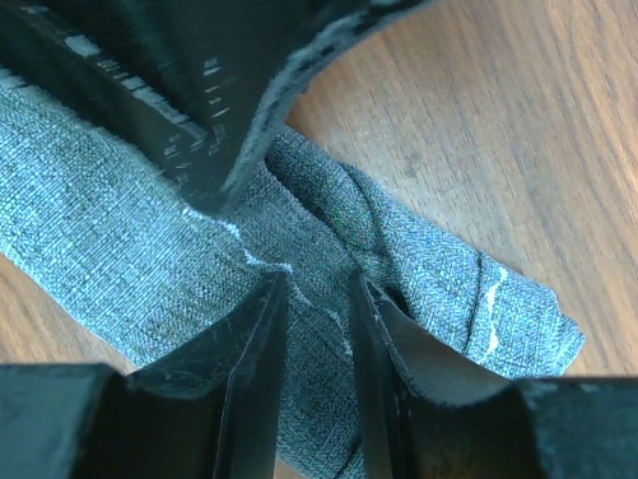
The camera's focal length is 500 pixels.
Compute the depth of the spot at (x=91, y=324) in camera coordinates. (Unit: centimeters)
13.7 centimeters
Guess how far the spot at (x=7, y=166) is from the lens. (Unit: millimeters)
131 millimeters
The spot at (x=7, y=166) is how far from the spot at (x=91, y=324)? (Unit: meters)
0.047 meters
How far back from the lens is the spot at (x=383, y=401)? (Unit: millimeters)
81 millimeters
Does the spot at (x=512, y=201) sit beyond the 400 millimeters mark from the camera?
no
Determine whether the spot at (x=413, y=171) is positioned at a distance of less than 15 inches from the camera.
yes
